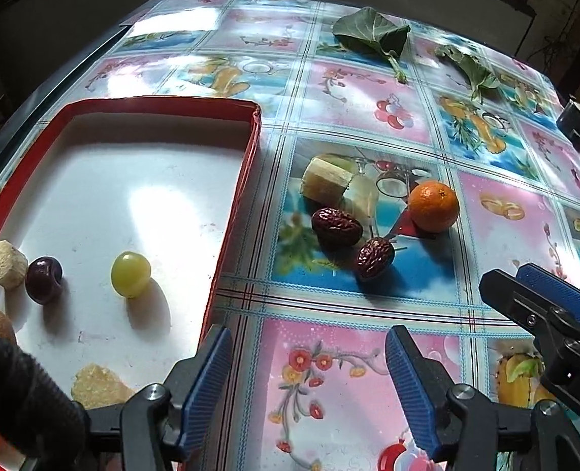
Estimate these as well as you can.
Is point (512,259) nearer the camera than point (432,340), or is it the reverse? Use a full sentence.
Between point (512,259) and point (432,340), the one that comes first in depth is point (432,340).
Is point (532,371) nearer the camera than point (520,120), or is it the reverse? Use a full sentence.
Between point (532,371) and point (520,120), the one that comes first in depth is point (532,371).
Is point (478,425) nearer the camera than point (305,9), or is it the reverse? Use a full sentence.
Between point (478,425) and point (305,9), the one that comes first in depth is point (478,425).
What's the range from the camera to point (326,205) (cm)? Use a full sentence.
Point (326,205) sits 20.4 cm from the camera.
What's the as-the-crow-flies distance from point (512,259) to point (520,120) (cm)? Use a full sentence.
The distance from point (512,259) to point (520,120) is 26.2 cm.
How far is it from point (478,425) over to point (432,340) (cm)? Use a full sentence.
Going straight from point (478,425) to point (432,340) covers 12.0 cm.
